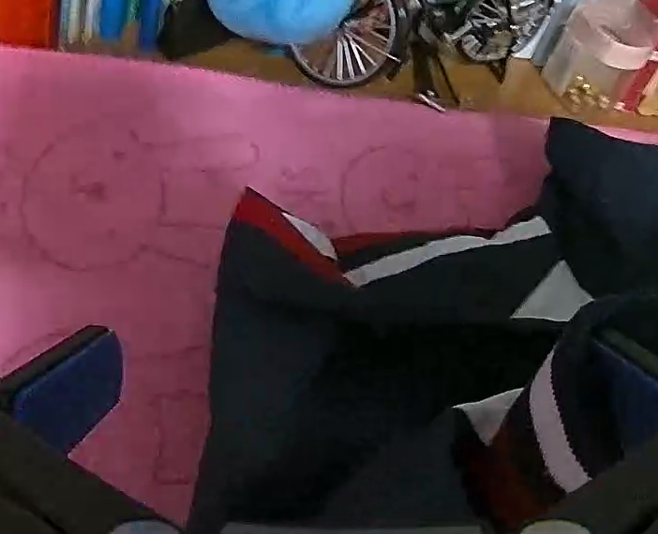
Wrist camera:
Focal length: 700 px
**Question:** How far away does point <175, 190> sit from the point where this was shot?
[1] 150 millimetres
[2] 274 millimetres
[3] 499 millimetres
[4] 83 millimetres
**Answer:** [2] 274 millimetres

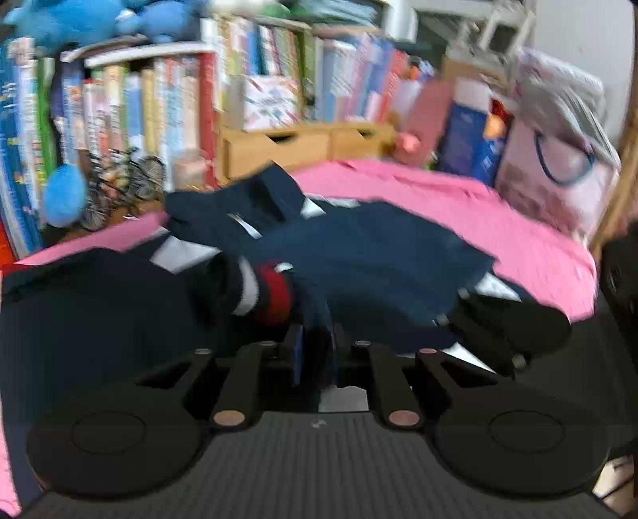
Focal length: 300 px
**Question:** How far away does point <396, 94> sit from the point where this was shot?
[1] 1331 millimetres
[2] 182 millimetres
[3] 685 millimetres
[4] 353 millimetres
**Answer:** [3] 685 millimetres

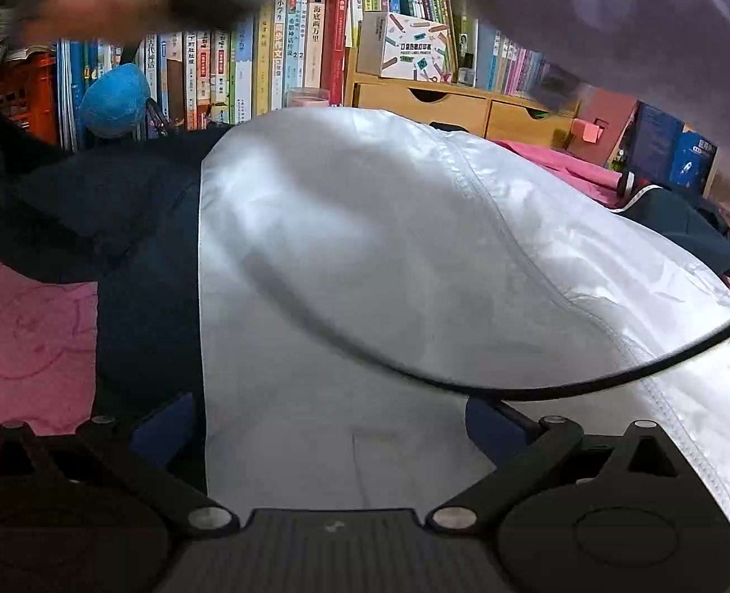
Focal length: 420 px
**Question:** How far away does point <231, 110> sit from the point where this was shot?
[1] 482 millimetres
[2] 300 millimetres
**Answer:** [1] 482 millimetres

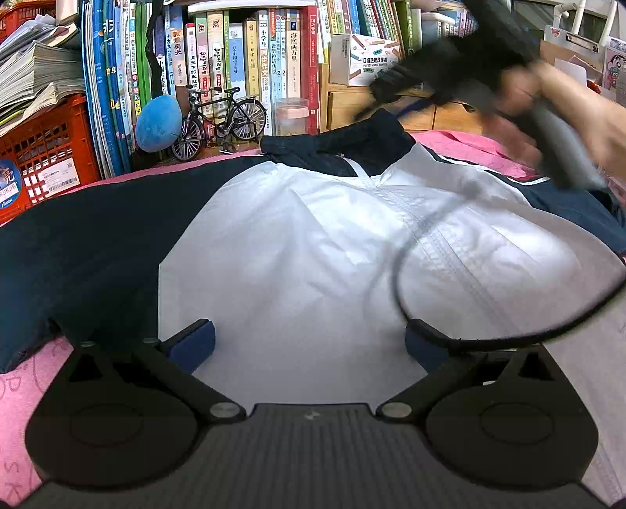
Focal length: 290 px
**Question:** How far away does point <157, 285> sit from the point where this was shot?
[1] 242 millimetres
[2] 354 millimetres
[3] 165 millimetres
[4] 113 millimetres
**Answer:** [3] 165 millimetres

